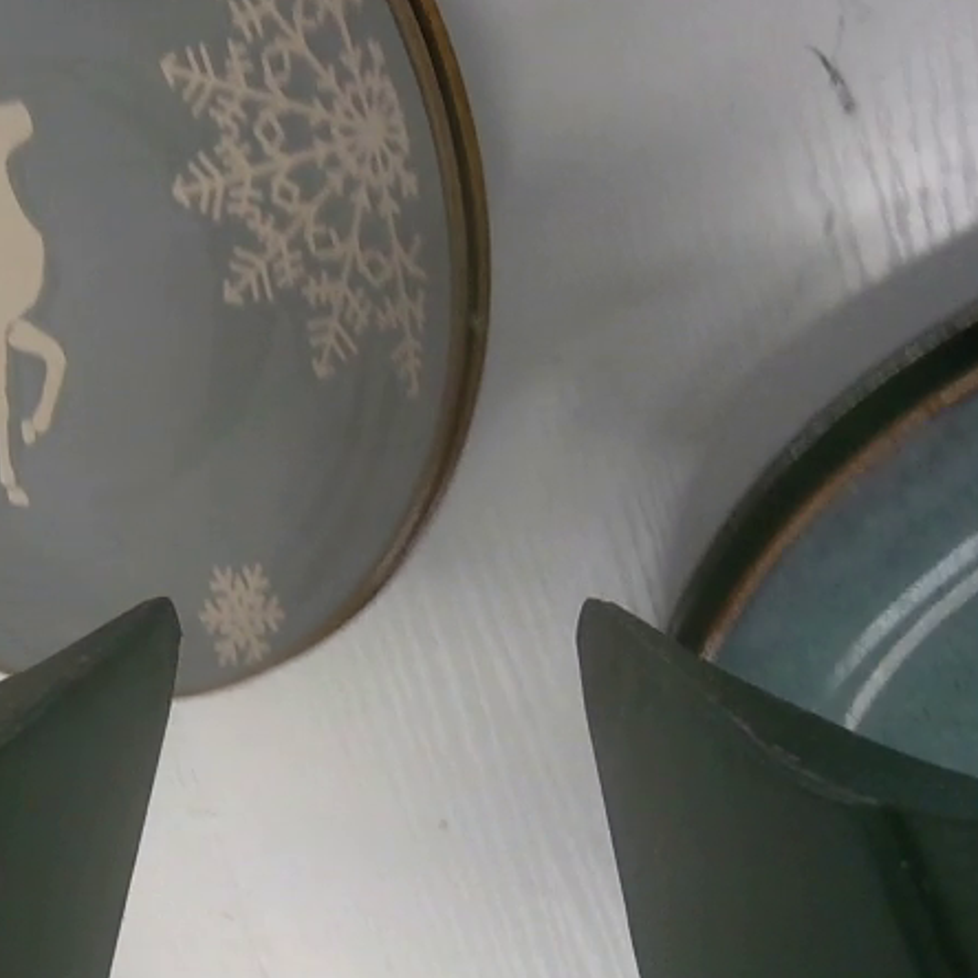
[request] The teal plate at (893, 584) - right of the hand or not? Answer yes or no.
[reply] Yes
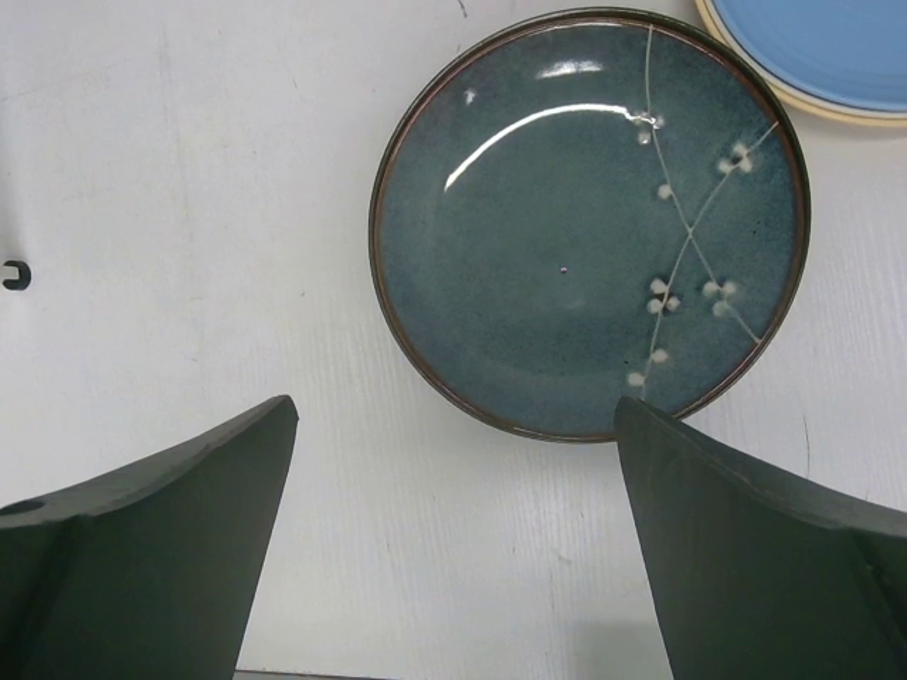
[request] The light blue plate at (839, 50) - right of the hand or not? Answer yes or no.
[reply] Yes
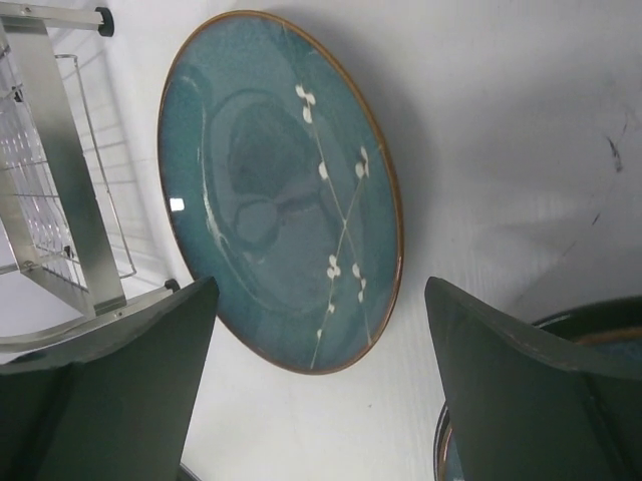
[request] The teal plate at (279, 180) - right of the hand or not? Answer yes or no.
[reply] No
